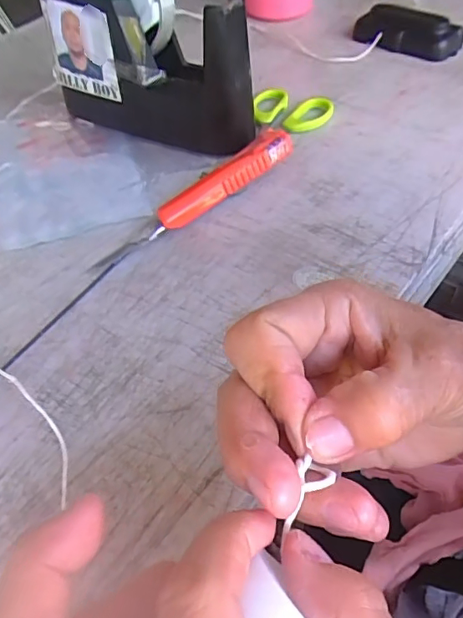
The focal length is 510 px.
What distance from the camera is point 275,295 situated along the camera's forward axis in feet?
1.073

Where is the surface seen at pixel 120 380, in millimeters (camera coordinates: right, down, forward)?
(-62, 40, 289)

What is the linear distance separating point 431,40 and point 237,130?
9.18 inches

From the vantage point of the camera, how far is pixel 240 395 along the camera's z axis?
16.3 centimetres

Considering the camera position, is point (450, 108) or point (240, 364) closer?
point (240, 364)

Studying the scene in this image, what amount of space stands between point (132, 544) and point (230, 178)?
0.250 metres

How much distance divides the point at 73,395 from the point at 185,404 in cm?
6.3

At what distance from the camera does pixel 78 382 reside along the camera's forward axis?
289 mm

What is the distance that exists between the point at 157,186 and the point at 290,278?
14.0 cm

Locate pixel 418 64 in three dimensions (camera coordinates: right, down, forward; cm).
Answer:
(17.8, -23.1, 50.4)

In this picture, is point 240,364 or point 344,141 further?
point 344,141

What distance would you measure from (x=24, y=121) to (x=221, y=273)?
278 mm

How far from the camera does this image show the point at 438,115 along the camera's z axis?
1.462 feet

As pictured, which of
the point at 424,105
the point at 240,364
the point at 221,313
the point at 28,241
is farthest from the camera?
the point at 424,105

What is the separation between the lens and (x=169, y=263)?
352mm

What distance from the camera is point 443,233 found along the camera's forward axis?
0.354 m

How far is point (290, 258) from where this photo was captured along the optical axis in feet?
1.130

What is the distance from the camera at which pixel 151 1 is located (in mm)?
397

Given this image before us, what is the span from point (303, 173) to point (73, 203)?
0.176m

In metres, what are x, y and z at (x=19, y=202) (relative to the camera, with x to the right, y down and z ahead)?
(-0.160, -0.079, 0.403)

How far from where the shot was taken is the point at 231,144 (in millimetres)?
427

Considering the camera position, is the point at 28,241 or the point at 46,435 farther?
the point at 28,241

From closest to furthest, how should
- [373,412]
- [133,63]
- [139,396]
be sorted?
[373,412] < [139,396] < [133,63]
